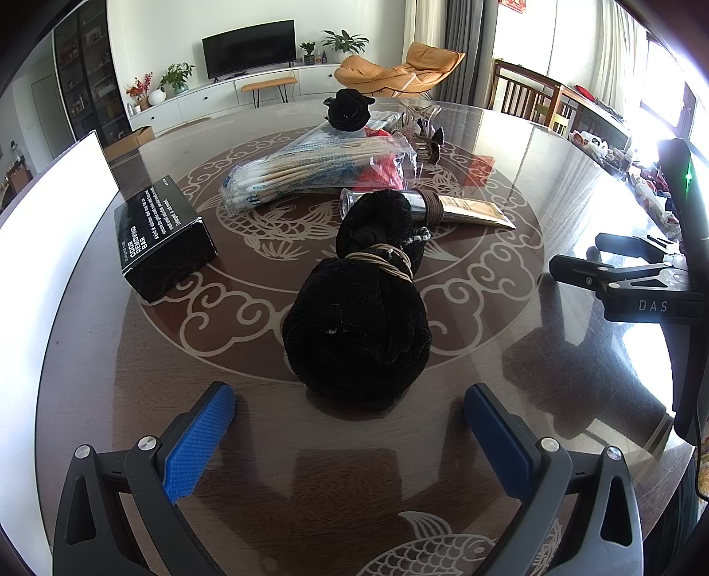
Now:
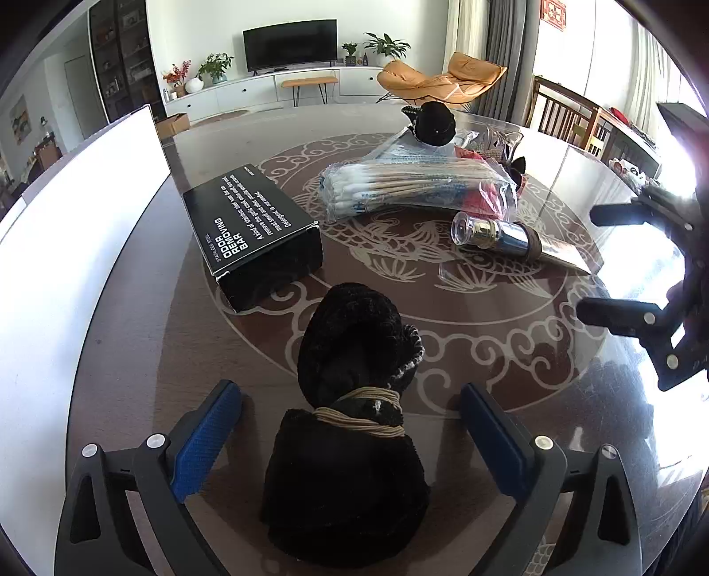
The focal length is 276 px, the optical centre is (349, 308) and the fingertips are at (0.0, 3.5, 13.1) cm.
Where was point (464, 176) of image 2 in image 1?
[354, 153]
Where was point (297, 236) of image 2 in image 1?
[183, 232]
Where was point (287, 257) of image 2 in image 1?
[180, 251]
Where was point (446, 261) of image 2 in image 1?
[333, 236]
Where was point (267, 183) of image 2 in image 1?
[176, 190]
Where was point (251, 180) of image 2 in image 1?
[164, 190]
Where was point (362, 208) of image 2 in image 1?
[256, 199]
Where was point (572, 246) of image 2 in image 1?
[493, 207]
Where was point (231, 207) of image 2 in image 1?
[144, 215]
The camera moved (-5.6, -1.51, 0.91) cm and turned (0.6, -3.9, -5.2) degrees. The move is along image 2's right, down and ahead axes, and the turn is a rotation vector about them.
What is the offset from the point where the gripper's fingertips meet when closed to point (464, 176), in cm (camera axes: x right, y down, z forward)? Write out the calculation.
Same point in image 1: (354, 153)
Lens distortion: too large to triangulate
Depth ≈ 17.1 cm
Right of the camera ≈ 8.4 cm
Down from the camera ≈ -9.6 cm
From the fingertips = (right, down, depth) − fingertips = (8.4, -9.6, 17.1) − (0.0, 3.5, 13.1) = (8.4, -13.1, 4.0) cm
Between the fingers? no
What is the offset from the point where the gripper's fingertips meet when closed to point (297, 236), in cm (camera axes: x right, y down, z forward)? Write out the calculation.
Same point in image 1: (183, 232)
Lens distortion: too large to triangulate
Depth ≈ 13.2 cm
Right of the camera ≈ -2.6 cm
Down from the camera ≈ -3.6 cm
From the fingertips = (right, down, depth) − fingertips = (-2.6, -3.6, 13.2) − (0.0, 3.5, 13.1) = (-2.6, -7.1, 0.1) cm
Between the fingers? no
